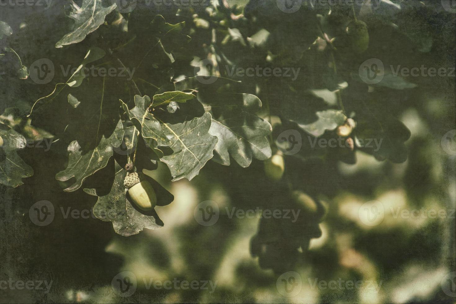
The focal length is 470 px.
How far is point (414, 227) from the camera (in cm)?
33.1
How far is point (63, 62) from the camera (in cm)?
32.0
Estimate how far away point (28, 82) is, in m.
0.322
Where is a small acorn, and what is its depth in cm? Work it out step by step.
Position in the image: (140, 191)
Opposite edges: (127, 174), (153, 208)
Span in the image = √((153 - 127)² + (208 - 174)²) = 43 px
Physical span ≈ 2.8 cm
Depth = focal length · physical span / span in the image = 470 · 2.8 / 43 = 30.6 cm
